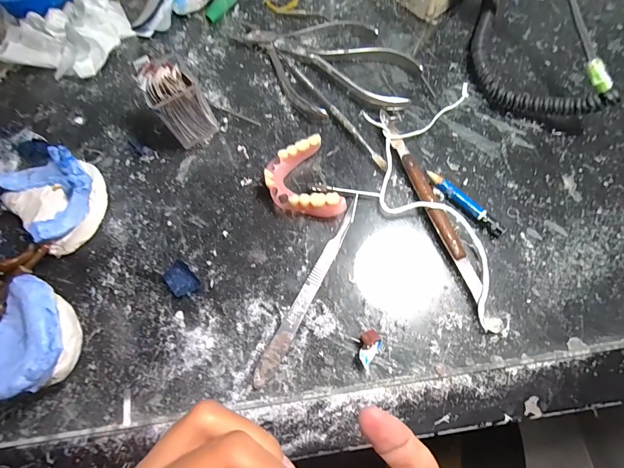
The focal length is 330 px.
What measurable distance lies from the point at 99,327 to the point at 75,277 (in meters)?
0.042

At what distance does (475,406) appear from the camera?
0.199 m

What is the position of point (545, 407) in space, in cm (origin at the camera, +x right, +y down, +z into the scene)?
(14.1, 10.5, 19.7)

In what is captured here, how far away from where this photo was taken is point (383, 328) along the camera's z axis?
0.210m

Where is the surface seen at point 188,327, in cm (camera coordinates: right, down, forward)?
(-8.1, 6.1, 21.2)

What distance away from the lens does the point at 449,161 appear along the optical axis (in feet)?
0.818

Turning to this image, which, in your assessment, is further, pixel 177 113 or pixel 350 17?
pixel 350 17

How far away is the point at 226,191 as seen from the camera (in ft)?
0.795

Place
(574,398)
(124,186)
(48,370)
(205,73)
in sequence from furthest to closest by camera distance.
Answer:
1. (205,73)
2. (124,186)
3. (574,398)
4. (48,370)

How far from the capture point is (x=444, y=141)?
25.5cm

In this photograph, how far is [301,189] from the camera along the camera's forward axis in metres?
0.245

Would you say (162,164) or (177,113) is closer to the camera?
(177,113)

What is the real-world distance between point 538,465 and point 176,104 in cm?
113.8

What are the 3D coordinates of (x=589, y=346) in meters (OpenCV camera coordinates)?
(0.175, 0.071, 0.206)

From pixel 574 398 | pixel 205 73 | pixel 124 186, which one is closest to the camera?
pixel 574 398

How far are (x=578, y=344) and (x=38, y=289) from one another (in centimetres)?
32.6

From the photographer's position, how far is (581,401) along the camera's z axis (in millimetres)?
198

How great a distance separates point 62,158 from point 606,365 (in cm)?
38.2

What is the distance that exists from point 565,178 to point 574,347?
12.0 centimetres

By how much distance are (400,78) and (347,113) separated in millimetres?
58

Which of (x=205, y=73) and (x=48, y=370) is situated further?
(x=205, y=73)

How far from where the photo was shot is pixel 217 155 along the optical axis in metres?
0.253

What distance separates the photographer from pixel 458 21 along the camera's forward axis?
0.292 metres
